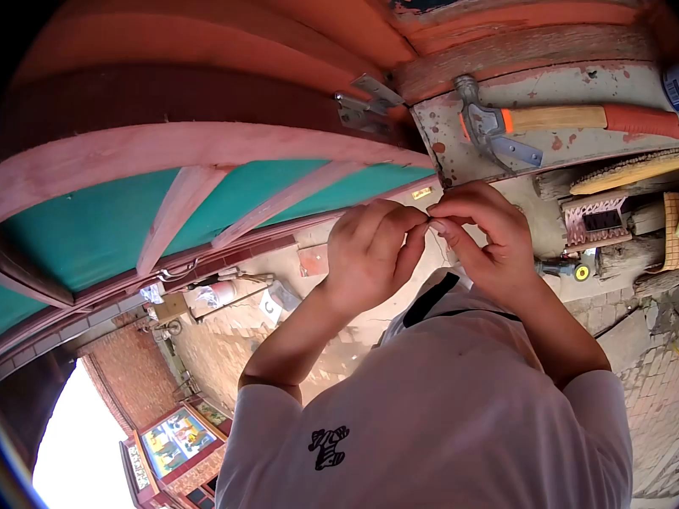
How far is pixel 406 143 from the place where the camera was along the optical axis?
29.9cm

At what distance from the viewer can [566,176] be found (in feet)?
2.470

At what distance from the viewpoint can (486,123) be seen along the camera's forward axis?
0.195 m

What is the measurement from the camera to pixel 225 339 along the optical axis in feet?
15.352

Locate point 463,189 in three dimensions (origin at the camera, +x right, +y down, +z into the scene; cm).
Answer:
(10.1, -5.5, 19.3)

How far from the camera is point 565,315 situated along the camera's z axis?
0.203m

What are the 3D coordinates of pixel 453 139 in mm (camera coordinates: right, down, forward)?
(123, -129, 247)

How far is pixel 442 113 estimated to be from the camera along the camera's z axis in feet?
0.803

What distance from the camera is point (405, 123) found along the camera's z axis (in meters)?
0.294

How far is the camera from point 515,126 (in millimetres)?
183

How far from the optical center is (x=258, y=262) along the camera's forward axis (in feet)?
7.598
